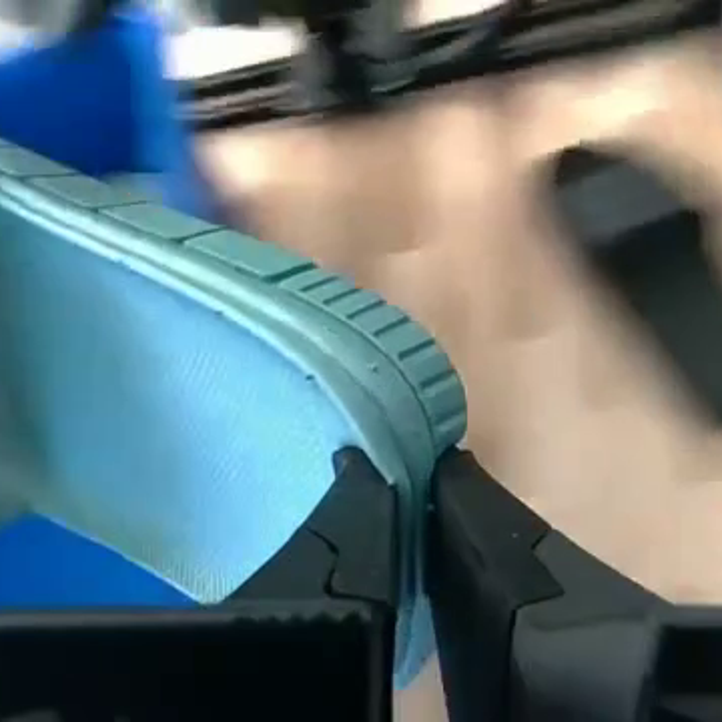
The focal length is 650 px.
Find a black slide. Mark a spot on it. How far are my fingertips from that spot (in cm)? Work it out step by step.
Where the fingertips would meet: pixel (420, 480), depth ≈ 11.0 cm
Black slide: pixel (628, 223), depth ≈ 49.1 cm
Forward = object depth - fingertip depth = 49.1 - 11.0 = 38.1 cm
Right of the fingertips ≈ 19.4 cm
Down from the fingertips ≈ -12.8 cm
Straight-line distance = sqrt(forward^2 + right^2 + down^2) = sqrt(38.1^2 + 19.4^2 + (-12.8)^2) = 44.6 cm
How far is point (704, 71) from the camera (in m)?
0.596
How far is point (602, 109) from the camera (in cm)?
60.7
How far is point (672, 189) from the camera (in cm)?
50.5
